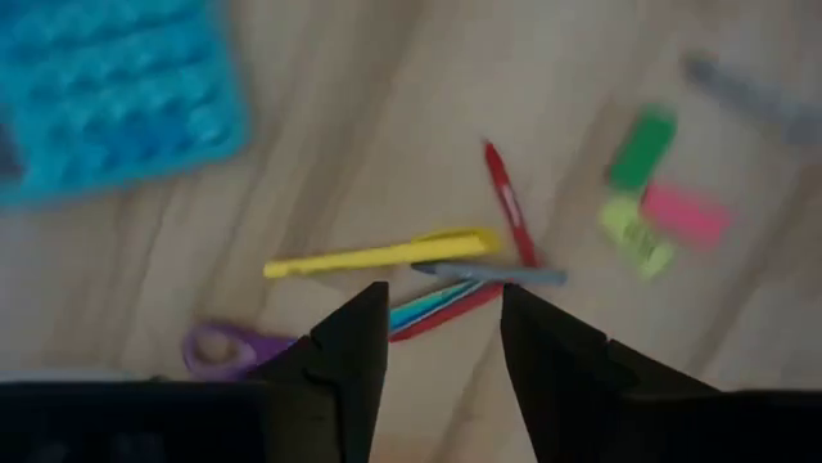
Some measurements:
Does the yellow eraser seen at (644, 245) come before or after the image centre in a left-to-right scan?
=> after
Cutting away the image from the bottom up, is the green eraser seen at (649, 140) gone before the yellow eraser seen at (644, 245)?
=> no
